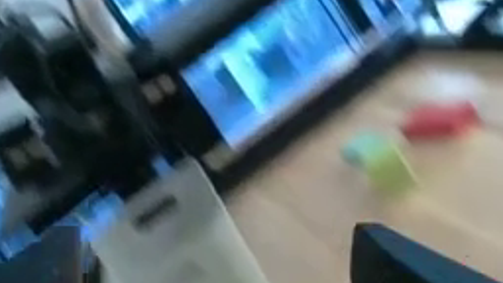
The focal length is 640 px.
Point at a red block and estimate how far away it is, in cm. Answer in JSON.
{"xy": [437, 120], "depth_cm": 56.9}
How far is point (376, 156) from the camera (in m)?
0.544
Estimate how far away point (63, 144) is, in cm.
57.3
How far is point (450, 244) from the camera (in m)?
0.436
